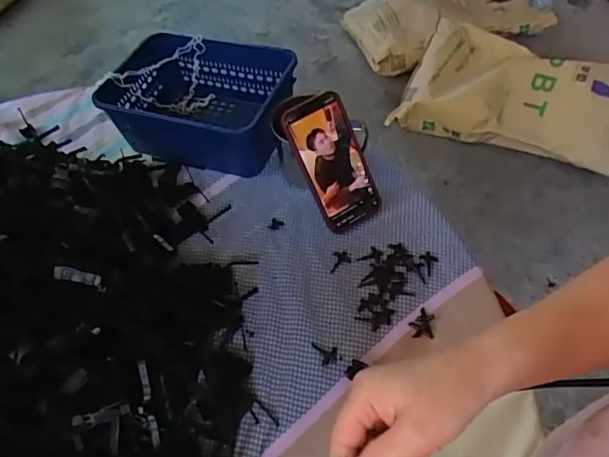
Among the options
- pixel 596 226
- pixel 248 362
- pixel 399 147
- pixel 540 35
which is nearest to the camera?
pixel 248 362

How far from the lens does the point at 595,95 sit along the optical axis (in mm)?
1623

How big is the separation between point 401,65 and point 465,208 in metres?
0.693

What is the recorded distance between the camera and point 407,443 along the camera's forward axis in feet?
0.946

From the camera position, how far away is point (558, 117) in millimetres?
1624

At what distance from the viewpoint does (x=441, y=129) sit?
182.7 centimetres

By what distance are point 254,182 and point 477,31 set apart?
154.2 cm

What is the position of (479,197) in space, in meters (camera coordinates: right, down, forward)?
(0.592, -0.104, 1.731)

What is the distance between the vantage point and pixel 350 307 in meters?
0.581

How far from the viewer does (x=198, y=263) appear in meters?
0.633

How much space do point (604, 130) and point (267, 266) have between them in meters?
1.431

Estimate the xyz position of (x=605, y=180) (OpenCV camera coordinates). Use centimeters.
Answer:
(97.4, -15.7, 166.2)

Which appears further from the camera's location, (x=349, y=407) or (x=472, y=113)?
(x=472, y=113)

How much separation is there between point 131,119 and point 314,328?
377 millimetres

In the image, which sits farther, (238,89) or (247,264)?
(238,89)

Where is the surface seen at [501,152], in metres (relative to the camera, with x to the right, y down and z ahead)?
(0.682, -0.263, 1.774)

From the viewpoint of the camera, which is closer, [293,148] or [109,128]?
[293,148]

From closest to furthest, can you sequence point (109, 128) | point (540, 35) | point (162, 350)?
point (162, 350) < point (109, 128) < point (540, 35)

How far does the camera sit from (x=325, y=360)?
54.6cm

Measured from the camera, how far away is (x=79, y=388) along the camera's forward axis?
42.3 cm

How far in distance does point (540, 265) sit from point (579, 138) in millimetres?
442

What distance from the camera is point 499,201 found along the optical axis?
171.1 centimetres

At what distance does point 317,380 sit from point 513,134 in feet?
4.530
